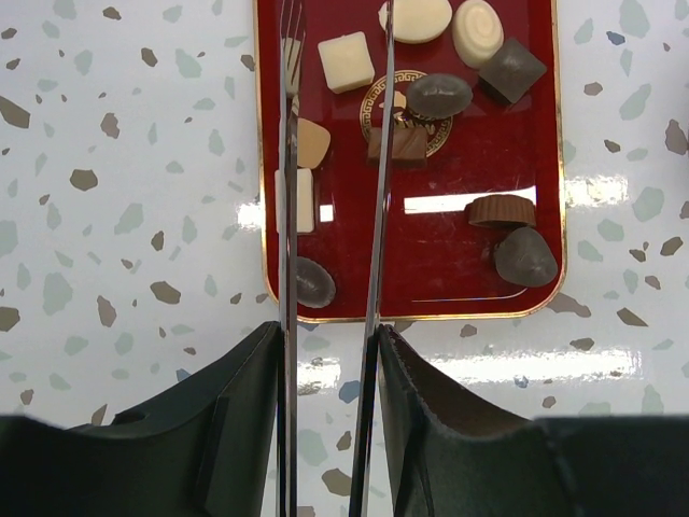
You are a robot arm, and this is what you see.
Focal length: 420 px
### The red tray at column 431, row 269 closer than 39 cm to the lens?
Yes

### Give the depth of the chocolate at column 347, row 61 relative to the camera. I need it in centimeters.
23.6 cm

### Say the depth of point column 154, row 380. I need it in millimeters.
267 mm

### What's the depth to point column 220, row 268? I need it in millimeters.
263 mm

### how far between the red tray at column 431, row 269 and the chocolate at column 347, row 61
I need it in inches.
5.1 in

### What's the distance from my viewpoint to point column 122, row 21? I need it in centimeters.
26.7 cm

